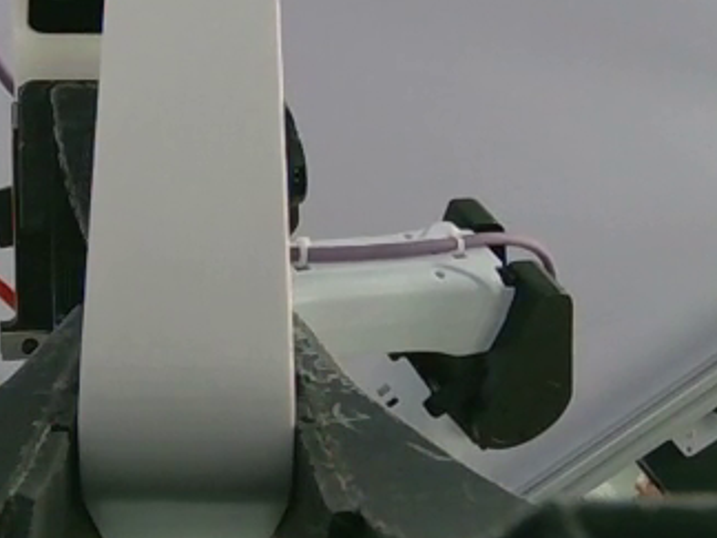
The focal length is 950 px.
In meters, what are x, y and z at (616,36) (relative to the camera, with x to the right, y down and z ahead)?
(0.235, -0.218, 0.924)

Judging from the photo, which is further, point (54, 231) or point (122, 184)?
point (54, 231)

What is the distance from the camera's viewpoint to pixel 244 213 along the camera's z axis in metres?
0.104

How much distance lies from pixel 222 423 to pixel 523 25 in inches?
34.04

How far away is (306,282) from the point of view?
18.99 inches

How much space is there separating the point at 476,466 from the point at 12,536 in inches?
37.14

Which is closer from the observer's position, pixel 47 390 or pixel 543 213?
pixel 47 390

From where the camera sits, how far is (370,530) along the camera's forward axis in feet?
0.214

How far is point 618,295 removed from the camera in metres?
0.979

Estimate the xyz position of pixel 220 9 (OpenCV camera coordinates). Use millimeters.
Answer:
(-17, -32, 115)

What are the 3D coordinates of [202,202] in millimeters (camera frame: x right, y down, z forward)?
(-17, -7, 103)

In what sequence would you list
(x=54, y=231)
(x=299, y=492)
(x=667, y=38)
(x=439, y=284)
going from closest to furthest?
1. (x=299, y=492)
2. (x=54, y=231)
3. (x=439, y=284)
4. (x=667, y=38)

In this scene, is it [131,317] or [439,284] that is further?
[439,284]

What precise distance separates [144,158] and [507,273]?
44.5cm

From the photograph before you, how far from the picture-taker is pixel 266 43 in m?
0.114

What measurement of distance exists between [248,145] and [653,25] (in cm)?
89.3

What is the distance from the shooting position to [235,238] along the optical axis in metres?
0.102

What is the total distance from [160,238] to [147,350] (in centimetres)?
1.3

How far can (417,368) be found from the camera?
0.592 meters

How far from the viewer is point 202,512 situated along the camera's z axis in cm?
9.9

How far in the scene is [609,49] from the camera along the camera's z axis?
92.6cm

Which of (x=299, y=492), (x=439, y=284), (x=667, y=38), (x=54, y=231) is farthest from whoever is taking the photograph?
(x=667, y=38)

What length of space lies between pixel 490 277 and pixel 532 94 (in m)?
0.439
